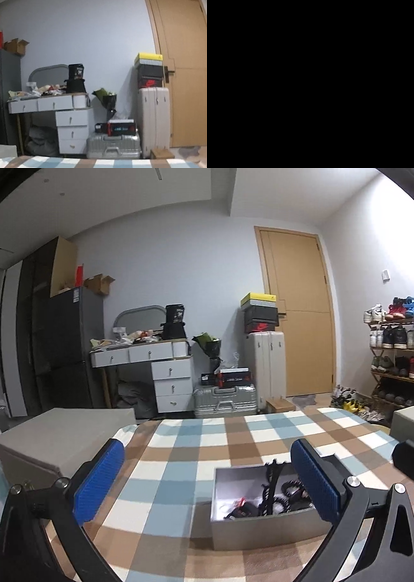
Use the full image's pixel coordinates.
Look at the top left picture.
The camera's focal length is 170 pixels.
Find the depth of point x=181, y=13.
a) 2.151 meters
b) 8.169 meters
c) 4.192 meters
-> a
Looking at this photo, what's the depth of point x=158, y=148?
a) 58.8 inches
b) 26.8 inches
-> a
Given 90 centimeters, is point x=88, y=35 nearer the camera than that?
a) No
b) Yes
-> a
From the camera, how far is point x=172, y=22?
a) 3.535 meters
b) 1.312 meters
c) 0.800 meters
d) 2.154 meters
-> d
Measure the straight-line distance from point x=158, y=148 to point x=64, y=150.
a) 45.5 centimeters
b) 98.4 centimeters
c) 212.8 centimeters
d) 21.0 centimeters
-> b
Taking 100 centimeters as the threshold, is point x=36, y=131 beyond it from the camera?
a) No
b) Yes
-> b
